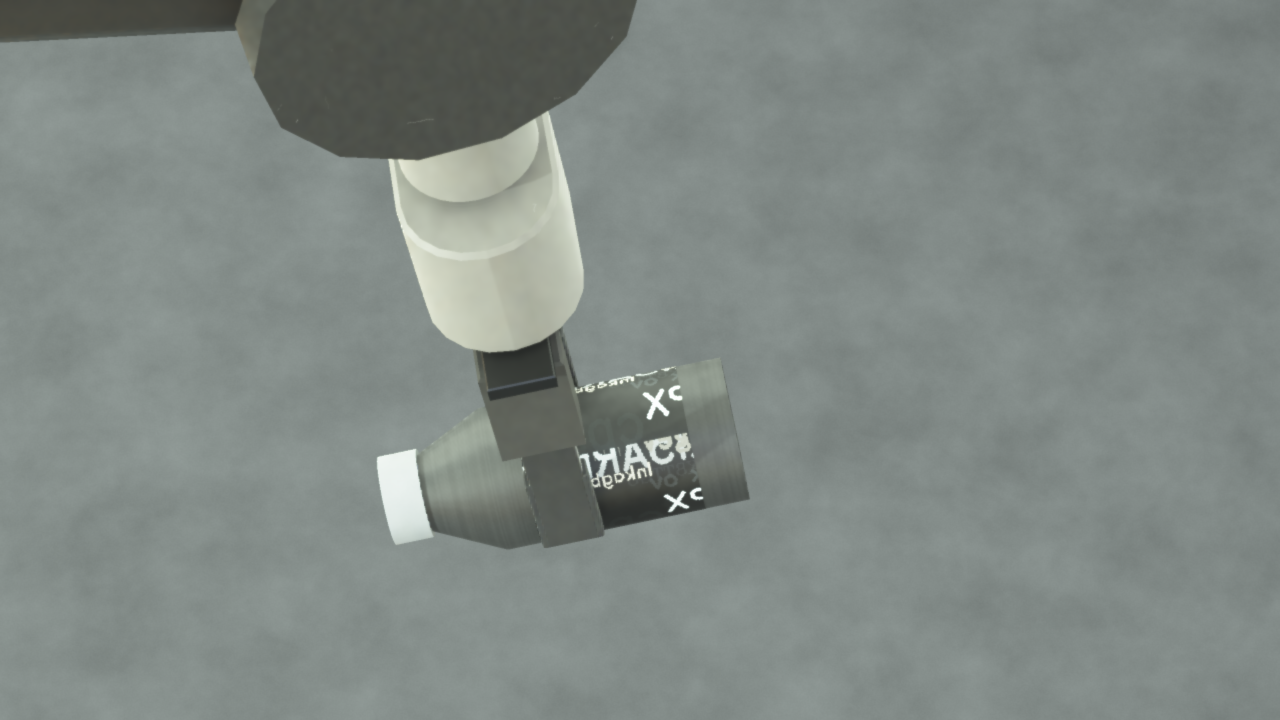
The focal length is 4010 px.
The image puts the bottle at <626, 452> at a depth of 1.3 m.
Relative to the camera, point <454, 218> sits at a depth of 1.2 m.
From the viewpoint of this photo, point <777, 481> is 2.6 m away.
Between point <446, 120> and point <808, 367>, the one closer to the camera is point <446, 120>.
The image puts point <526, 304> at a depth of 1.2 m.
